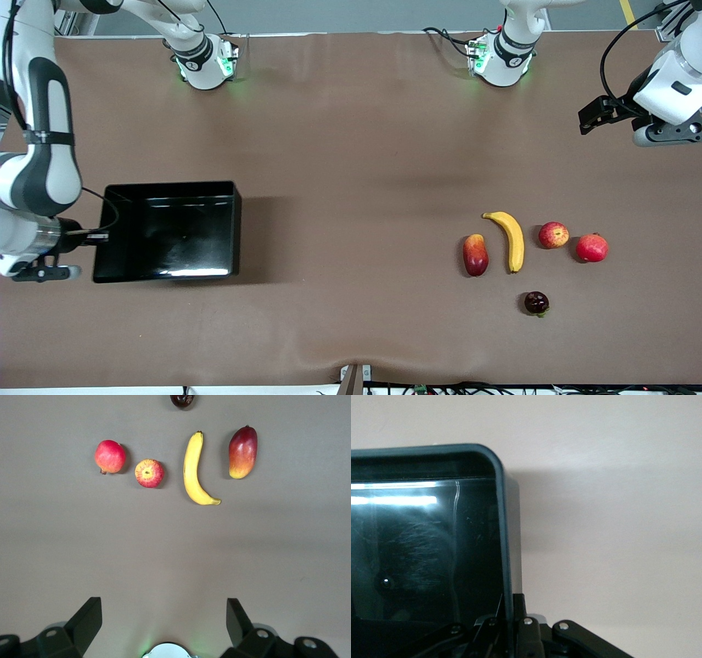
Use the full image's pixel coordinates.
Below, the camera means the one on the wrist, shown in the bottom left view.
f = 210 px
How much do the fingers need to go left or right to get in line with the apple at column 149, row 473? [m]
Left 0.061 m
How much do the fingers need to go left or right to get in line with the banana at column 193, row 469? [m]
Right 0.051 m
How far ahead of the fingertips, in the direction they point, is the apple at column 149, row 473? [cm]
About 37.8 cm
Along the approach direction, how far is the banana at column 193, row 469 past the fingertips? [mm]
About 394 mm
